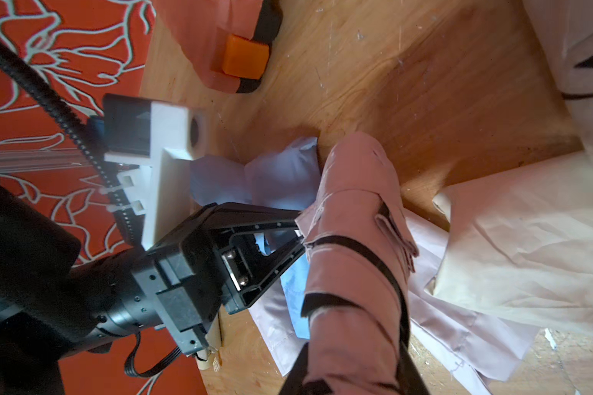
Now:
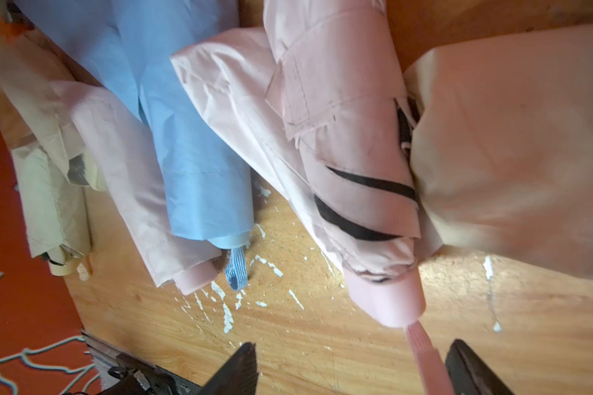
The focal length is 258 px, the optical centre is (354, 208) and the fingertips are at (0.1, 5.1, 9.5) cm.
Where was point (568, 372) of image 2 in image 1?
out of view
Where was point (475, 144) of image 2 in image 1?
[494, 250]
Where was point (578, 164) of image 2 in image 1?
[582, 251]
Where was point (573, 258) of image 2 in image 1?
out of view
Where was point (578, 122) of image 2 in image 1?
[573, 223]
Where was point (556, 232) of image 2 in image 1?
[583, 305]
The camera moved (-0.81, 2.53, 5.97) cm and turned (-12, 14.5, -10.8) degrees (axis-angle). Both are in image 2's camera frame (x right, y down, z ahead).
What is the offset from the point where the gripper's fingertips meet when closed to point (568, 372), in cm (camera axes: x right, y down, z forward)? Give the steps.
Match in image 1: out of view, so can't triangulate
Estimated depth ≈ 13.1 cm
Right of the camera ≈ 10.9 cm
Down from the camera ≈ 7.8 cm
Offset = (right, down, depth) - fingertips = (10.9, 7.8, 13.1) - (0.1, 5.1, 9.5) = (10.8, 2.7, 3.6) cm
Would the fingertips close on that exact spot? no
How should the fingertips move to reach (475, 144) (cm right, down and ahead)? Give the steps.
Match in image 1: (494, 250)
Lens distortion: small, but non-square pixels can throw off triangulation
Estimated depth ≈ 9.4 cm
Right of the camera = (x - centre x) * depth / focal length = (475 - 354) * 9.4 / 258 = 4.4 cm
Down from the camera = (y - centre y) * depth / focal length = (144 - 208) * 9.4 / 258 = -2.3 cm
Offset = (right, down, depth) - fingertips = (4.4, -2.3, 9.4) - (0.1, 5.1, 9.5) = (4.3, -7.4, -0.1) cm
Would the fingertips close on that exact spot? no
